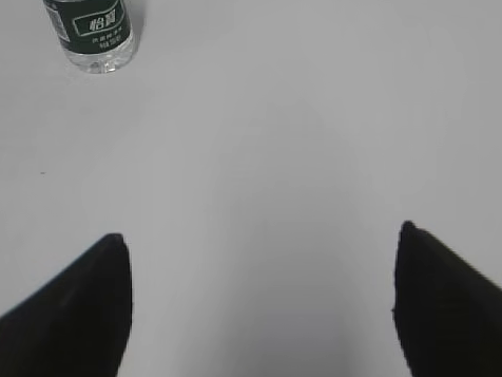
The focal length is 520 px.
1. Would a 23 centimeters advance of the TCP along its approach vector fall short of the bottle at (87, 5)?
Yes
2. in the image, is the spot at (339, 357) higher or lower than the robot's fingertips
Lower
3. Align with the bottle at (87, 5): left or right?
Left
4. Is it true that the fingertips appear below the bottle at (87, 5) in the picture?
Yes
